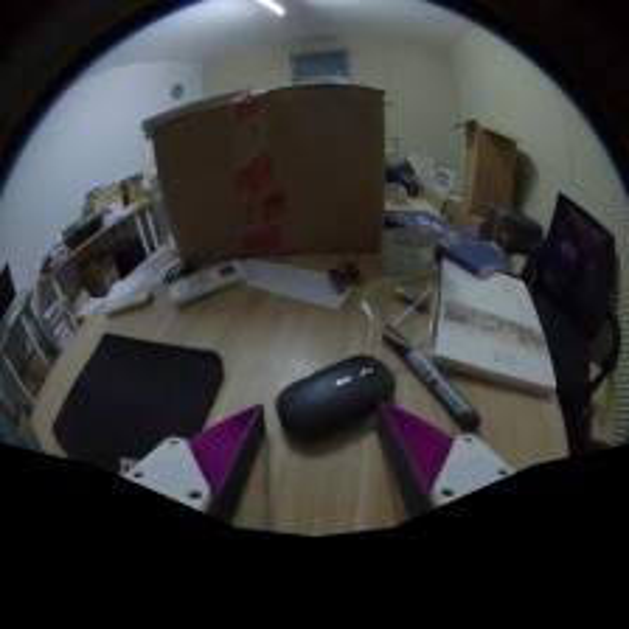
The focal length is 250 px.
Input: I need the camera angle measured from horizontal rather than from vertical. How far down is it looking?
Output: 39°
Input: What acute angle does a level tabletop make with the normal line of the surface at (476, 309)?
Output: 89°
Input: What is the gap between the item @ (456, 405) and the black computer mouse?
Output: 3.8 cm
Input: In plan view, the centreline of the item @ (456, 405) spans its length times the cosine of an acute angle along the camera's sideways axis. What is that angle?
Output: 65°
